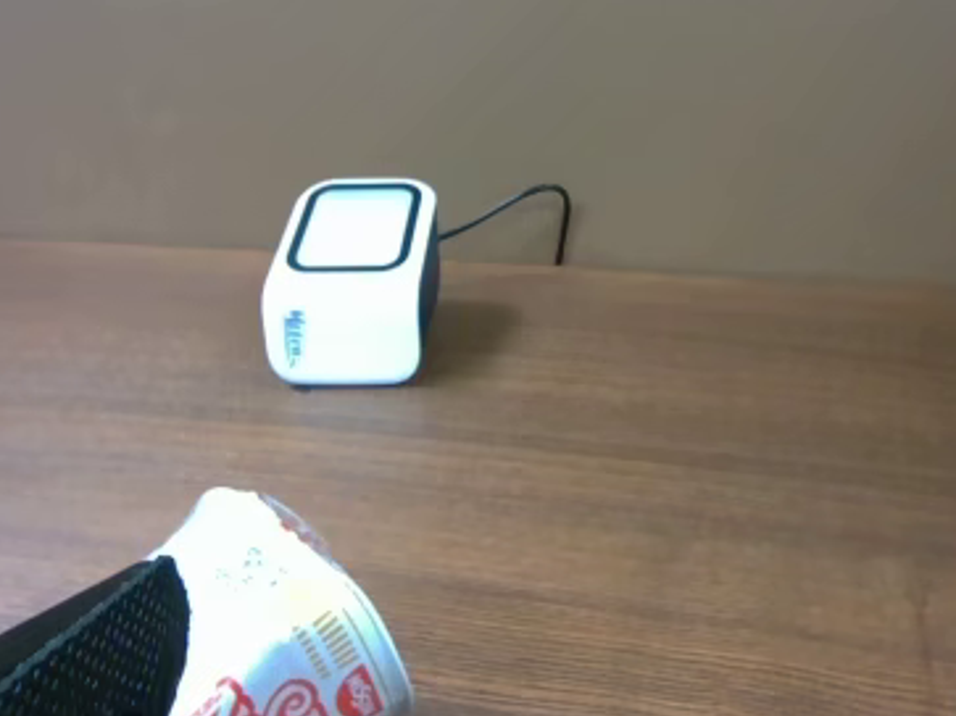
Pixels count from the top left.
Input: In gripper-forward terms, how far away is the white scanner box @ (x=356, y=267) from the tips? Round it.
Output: 38cm
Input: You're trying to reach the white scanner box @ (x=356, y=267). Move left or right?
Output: left
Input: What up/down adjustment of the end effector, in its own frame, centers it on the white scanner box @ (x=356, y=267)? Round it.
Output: down by 12cm
